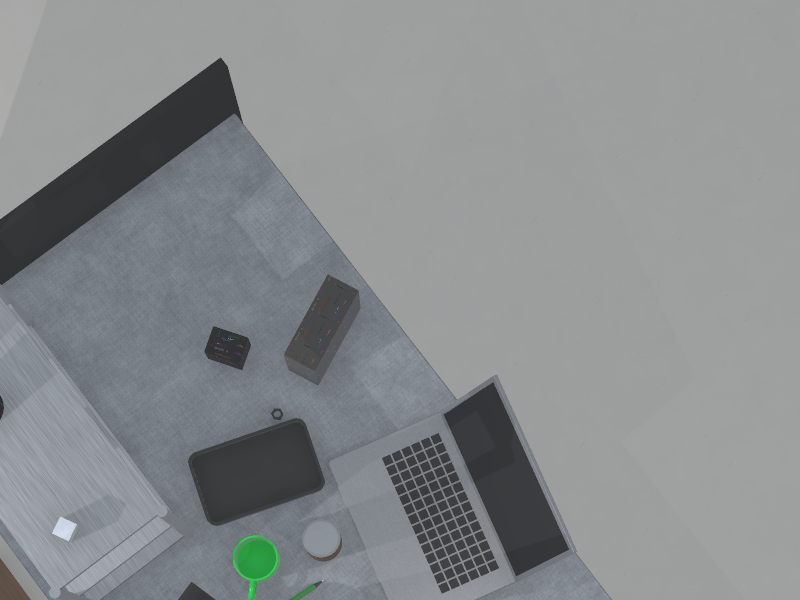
The box at <322, 330> lies at roughly 13.5 feet from the camera.
The can at <322, 540> lies at roughly 13.6 feet from the camera.
The laptop at <453, 502> lies at roughly 14.0 feet from the camera.
The spot at <743, 94> lies at roughly 16.5 feet from the camera.
The tray at <256, 472> lies at roughly 14.0 feet from the camera.
The spot at <420, 153> lies at roughly 16.4 feet from the camera.
The camera depth at the spot at <2, 426> is 12.5 feet.
